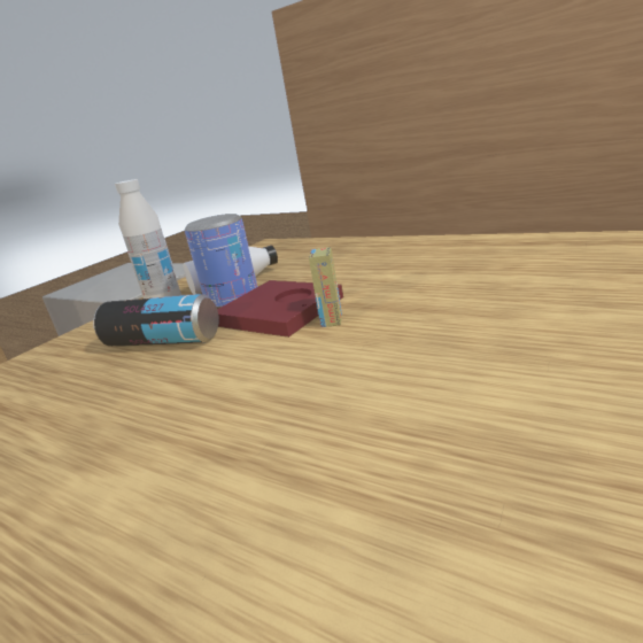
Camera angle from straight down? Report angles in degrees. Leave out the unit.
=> 67
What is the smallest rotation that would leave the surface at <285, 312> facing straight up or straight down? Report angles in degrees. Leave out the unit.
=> 0
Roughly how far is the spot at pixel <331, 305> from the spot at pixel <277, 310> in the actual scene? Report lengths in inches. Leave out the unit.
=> 2.7
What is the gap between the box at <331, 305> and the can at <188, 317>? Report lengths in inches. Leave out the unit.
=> 4.6
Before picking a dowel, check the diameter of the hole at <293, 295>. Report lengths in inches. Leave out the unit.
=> 1.8
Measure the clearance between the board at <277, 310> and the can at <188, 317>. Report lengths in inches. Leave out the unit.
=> 0.2
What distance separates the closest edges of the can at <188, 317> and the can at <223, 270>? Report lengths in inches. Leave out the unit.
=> 2.5
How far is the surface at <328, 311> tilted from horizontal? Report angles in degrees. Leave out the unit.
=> 90
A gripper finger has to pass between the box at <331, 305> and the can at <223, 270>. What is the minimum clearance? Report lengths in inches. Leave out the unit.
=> 5.2
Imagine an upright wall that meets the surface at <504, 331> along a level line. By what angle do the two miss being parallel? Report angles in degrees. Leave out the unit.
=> 90
